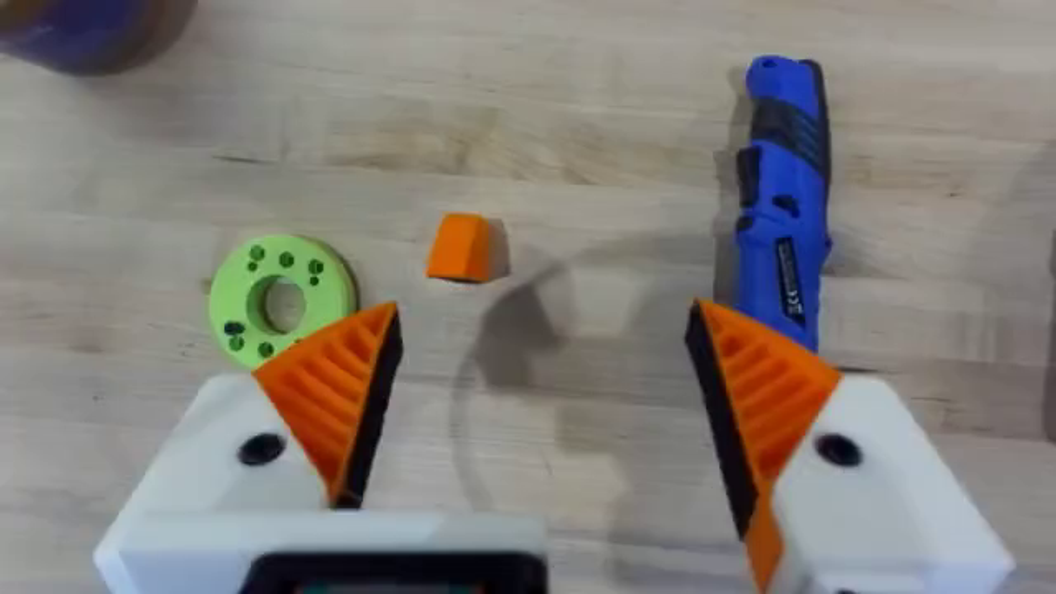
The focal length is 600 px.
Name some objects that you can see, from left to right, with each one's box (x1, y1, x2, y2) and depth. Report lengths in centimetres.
1. green plastic ring: [210, 236, 358, 370]; 37.6 cm
2. orange block: [426, 213, 492, 282]; 31.4 cm
3. blue electric screwdriver: [736, 56, 832, 351]; 33.9 cm

